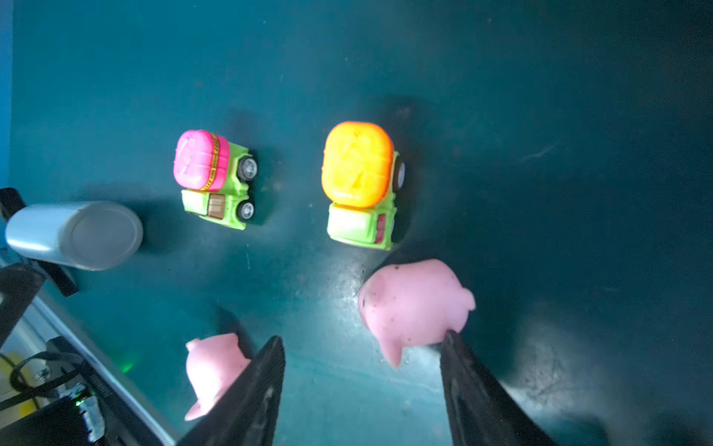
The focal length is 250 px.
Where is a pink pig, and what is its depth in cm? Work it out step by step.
Location: (417, 302)
Edges: (368, 329), (457, 279)
Size in the image = sqrt((457 - 368)**2 + (329 - 279)**2) = 102 px
True size ~ 4.1 cm
Distance from the camera = focal length * true size / size in the image = 250 * 4.1 / 102 = 10.0 cm
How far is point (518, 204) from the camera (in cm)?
10.2
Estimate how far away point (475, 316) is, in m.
0.110
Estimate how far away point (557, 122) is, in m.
0.096
